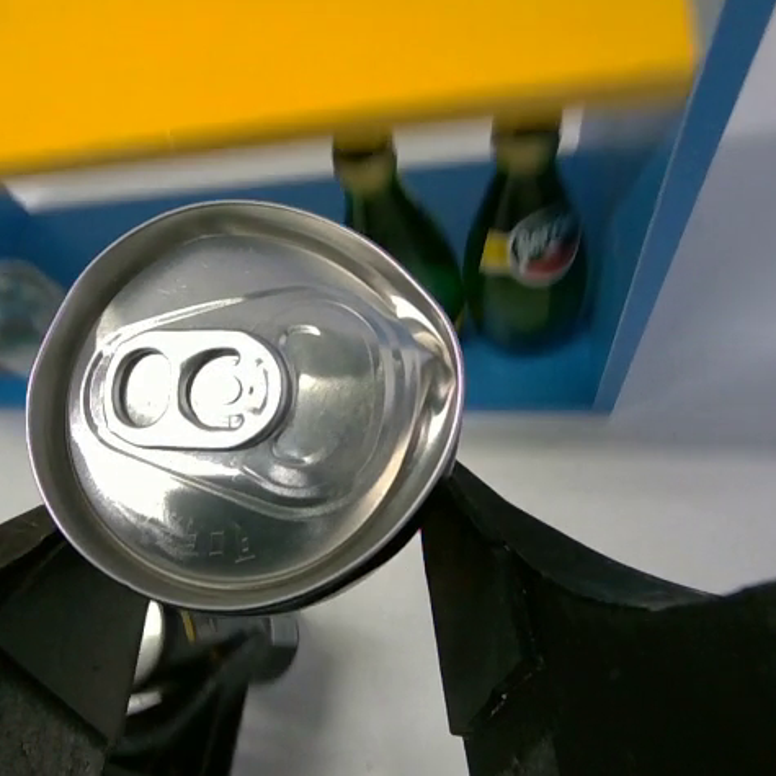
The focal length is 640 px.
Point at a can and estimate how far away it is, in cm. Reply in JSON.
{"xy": [247, 379], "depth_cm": 9.4}
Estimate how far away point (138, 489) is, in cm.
9.4
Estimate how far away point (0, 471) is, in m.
0.52
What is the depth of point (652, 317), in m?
0.41
